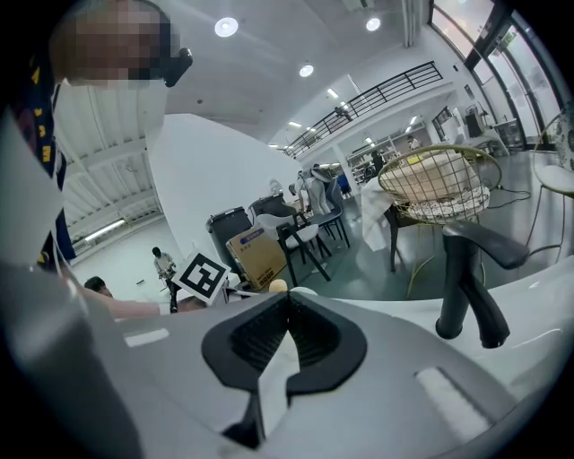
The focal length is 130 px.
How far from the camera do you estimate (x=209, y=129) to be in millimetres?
2316

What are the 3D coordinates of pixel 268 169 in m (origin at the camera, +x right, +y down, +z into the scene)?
(-0.543, -1.388, 3.185)

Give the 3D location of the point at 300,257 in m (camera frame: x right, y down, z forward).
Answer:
(0.131, 0.444, 1.857)

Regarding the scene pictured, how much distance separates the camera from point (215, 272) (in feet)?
0.616

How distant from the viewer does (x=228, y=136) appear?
2603 millimetres

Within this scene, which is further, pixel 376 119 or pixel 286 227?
pixel 376 119

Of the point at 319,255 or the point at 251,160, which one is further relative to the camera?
the point at 251,160

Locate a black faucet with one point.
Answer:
[471, 278]

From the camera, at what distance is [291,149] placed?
5.874 m

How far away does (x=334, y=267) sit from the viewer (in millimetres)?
1257

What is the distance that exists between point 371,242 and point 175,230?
1.826 m

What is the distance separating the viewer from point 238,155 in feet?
8.702

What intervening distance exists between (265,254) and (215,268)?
1.529 m

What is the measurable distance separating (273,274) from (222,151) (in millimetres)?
2542

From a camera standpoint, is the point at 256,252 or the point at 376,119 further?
the point at 376,119

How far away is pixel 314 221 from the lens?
160.4cm

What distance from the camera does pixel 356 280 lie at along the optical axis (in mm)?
959

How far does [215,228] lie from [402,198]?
1798 mm
